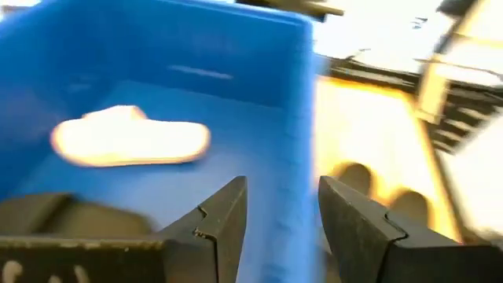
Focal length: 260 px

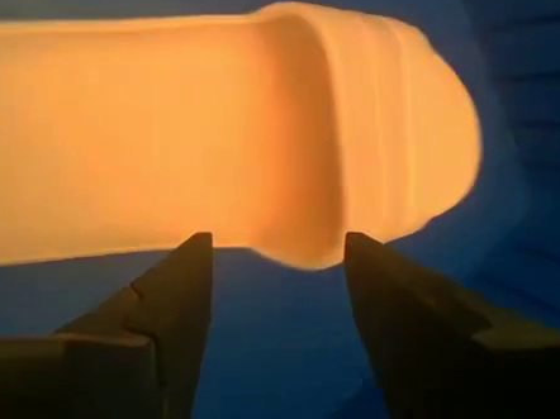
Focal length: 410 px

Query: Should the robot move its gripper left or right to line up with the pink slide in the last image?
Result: Left.
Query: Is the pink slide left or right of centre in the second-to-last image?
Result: Left.
